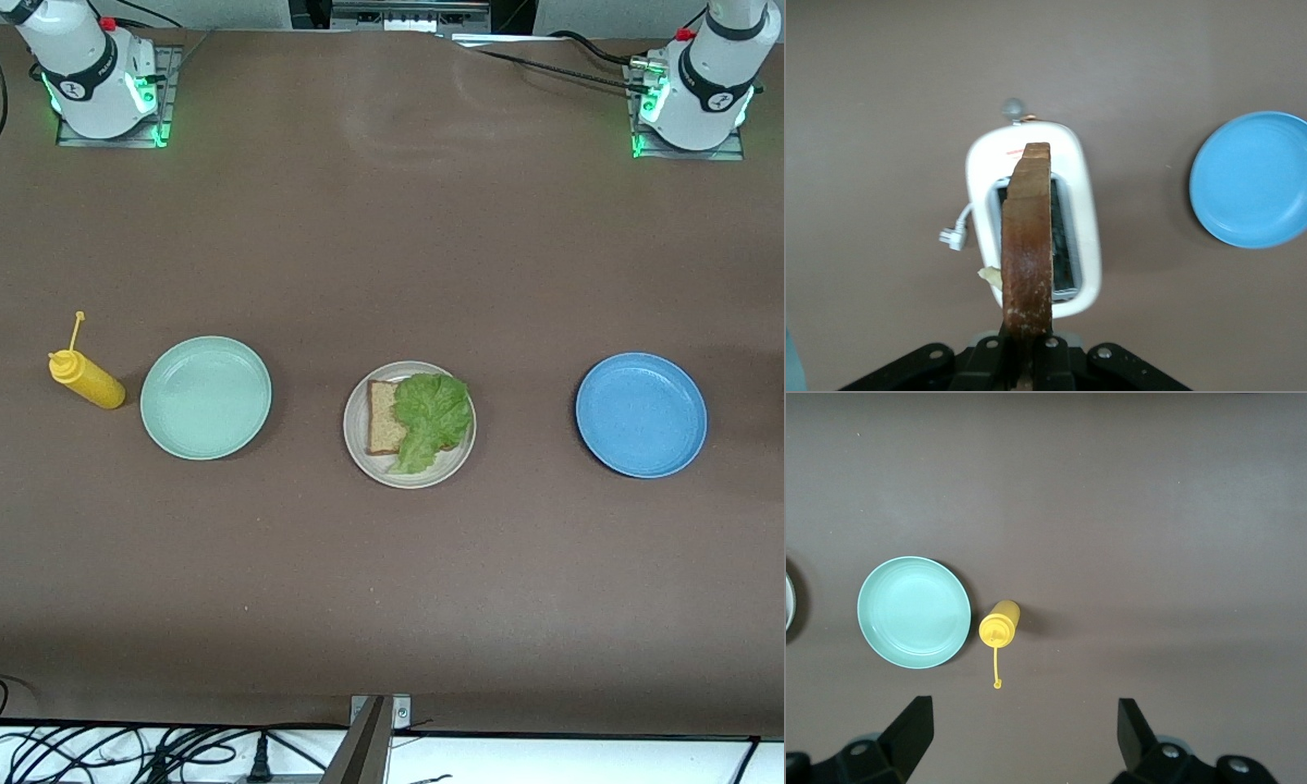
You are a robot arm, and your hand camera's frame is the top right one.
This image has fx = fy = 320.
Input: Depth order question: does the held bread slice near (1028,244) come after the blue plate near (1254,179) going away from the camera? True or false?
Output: false
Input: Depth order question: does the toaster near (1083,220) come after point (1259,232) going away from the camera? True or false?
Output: false
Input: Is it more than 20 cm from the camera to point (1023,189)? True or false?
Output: false
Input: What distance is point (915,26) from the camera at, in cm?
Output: 45.9 cm
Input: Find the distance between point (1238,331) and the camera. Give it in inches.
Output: 20.5 in
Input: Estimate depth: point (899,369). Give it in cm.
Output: 10.1 cm
